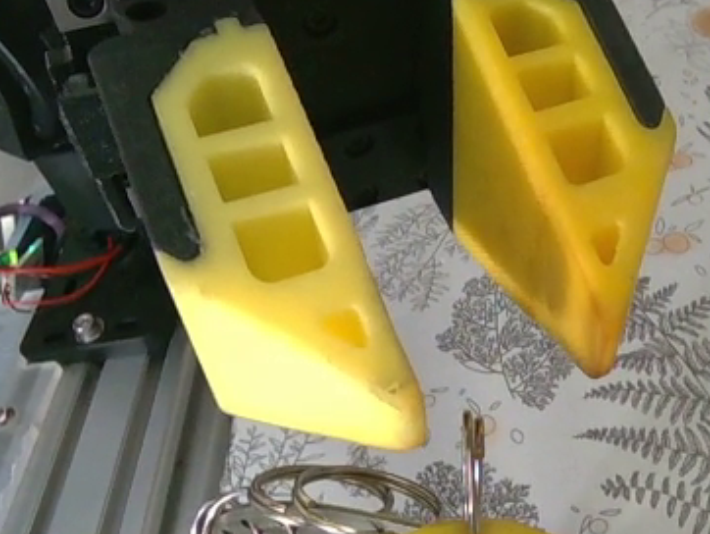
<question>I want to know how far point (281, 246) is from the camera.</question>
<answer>Approximately 10.8 cm.</answer>
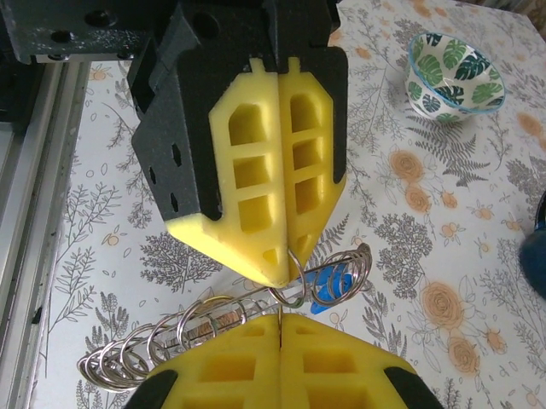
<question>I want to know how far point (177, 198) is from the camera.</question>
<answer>Approximately 8.9 cm.</answer>
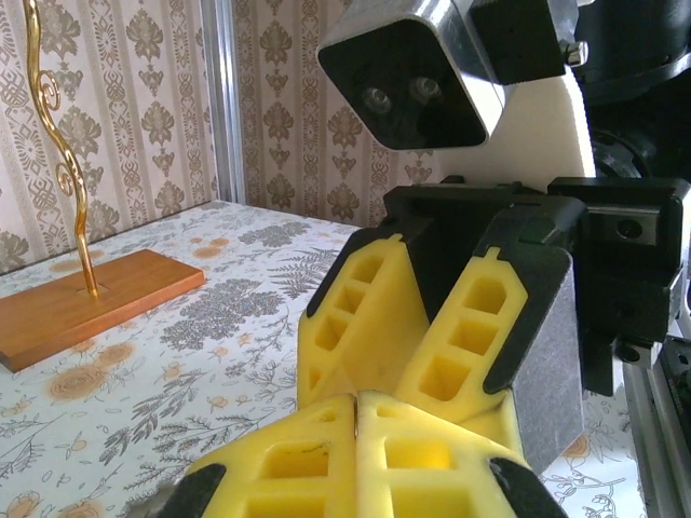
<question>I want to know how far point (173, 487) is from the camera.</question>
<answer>Approximately 27.4 cm.</answer>
